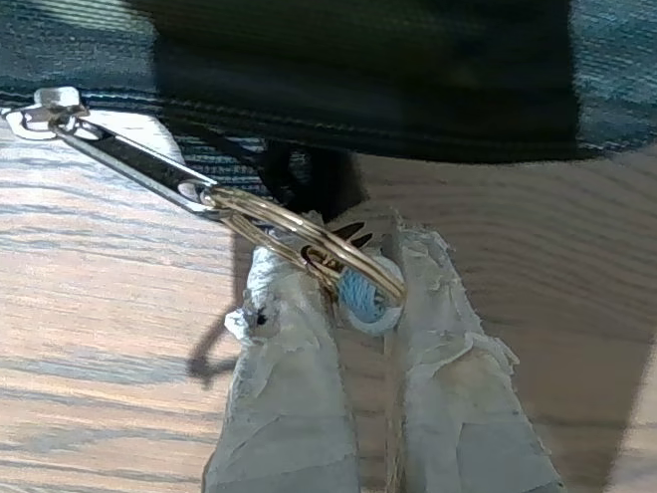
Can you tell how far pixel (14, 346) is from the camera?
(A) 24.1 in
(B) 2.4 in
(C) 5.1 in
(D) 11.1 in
D

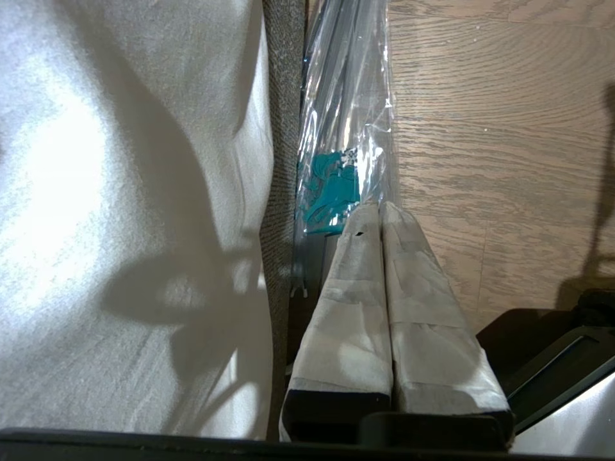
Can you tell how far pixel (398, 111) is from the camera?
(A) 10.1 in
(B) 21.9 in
B

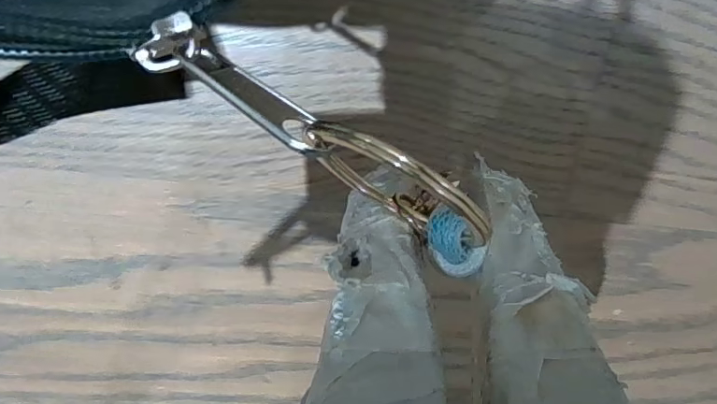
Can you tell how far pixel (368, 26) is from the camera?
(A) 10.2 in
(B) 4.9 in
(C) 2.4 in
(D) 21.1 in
A

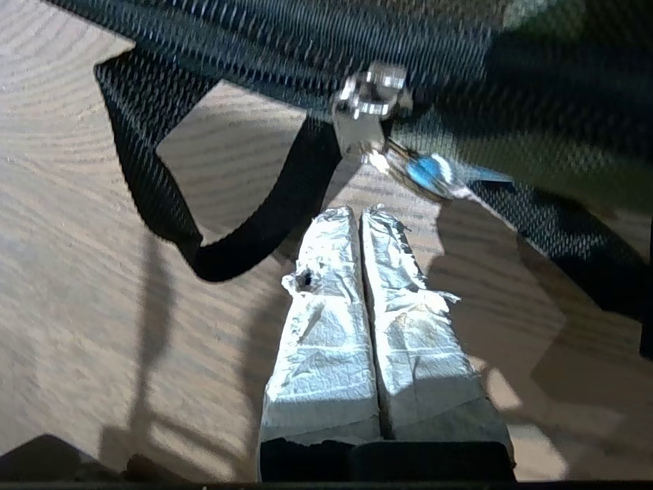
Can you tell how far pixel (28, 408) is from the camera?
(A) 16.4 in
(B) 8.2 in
A

